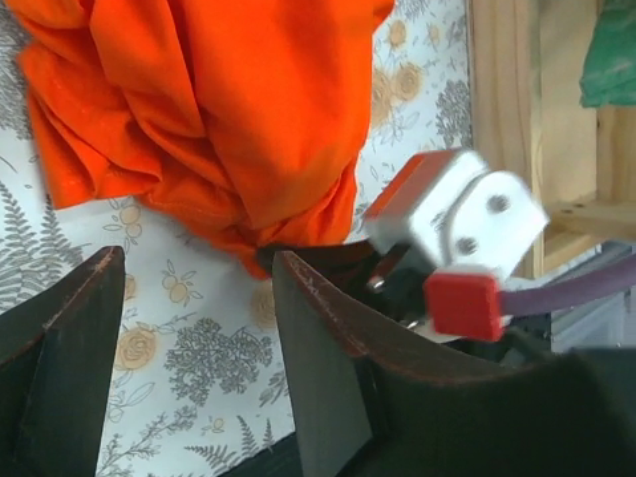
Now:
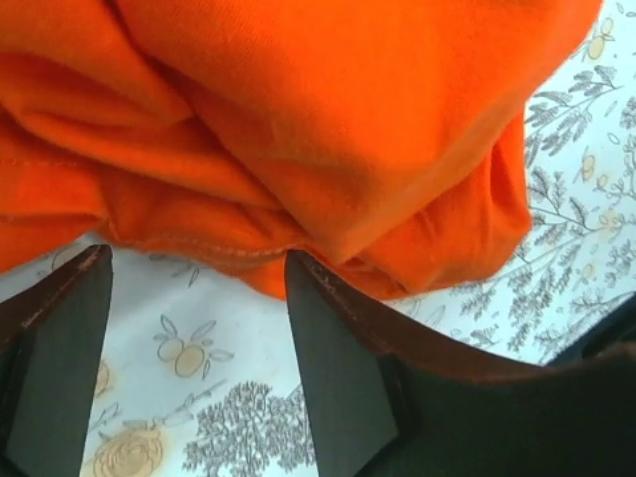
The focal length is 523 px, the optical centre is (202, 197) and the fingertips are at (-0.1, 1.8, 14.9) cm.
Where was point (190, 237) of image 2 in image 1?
[187, 203]
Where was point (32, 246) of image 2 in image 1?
[125, 189]
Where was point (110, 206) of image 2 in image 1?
[163, 176]
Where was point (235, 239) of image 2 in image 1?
[208, 207]
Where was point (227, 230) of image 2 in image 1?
[205, 201]
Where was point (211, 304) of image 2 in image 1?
[194, 259]
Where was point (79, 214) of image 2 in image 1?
[149, 176]
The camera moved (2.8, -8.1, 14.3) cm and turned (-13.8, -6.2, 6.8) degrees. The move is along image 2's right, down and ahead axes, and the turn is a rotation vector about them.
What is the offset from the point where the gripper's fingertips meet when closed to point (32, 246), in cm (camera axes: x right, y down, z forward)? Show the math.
In image 1: (125, 189)
Lens distortion: small
Without the rotation = (125, 189) rotated by (13.8, 6.2, -6.8) degrees = (173, 67)
Shift in y = 67 - 246 = -179 px
Pixels from centre = 67 - 197 = -130 px
Depth = (focal length × move down - pixels from centre × move ahead) / shift = (523 × (-8.1) - (-130) × 14.3) / (-179) = (-4236.3 - (-1859)) / (-179) = -2377.3 / (-179) = 13.3 cm
Right of the camera = (x - centre x) × depth / focal length = (32 - 202) × 13.3 / 523 = -4.3 cm
Down from the camera = (y - centre y) × depth / focal length = (246 - 197) × 13.3 / 523 = 1.2 cm
From the fingertips = (right, down, depth) - fingertips = (-4.3, 1.2, 13.3) - (-0.1, 1.8, 14.9) = (-4.2, -0.6, -1.6) cm
Between the fingers? maybe
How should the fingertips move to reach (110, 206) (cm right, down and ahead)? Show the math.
In image 1: (163, 176)
Lens distortion: small
Without the rotation = (163, 176) rotated by (13.8, 6.2, -6.8) degrees = (209, 48)
Shift in y = 48 - 206 = -158 px
Pixels from centre = 48 - 197 = -149 px
Depth = (focal length × move down - pixels from centre × move ahead) / shift = (523 × (-8.1) - (-149) × 14.3) / (-158) = (-4236.3 - (-2130.7)) / (-158) = -2105.6 / (-158) = 13.3 cm
Right of the camera = (x - centre x) × depth / focal length = (110 - 202) × 13.3 / 523 = -2.3 cm
Down from the camera = (y - centre y) × depth / focal length = (206 - 197) × 13.3 / 523 = 0.2 cm
From the fingertips = (right, down, depth) - fingertips = (-2.3, 0.2, 13.3) - (-0.1, 1.8, 14.9) = (-2.2, -1.6, -1.6) cm
Between the fingers? no
